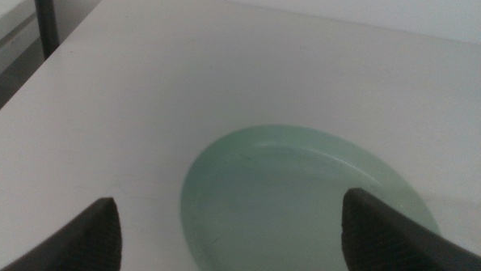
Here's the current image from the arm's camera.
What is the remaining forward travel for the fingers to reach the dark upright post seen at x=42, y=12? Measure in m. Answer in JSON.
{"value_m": 0.283}
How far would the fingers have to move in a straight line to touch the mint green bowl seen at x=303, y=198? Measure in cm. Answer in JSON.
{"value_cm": 17.9}
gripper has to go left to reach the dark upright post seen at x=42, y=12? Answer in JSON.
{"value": true}
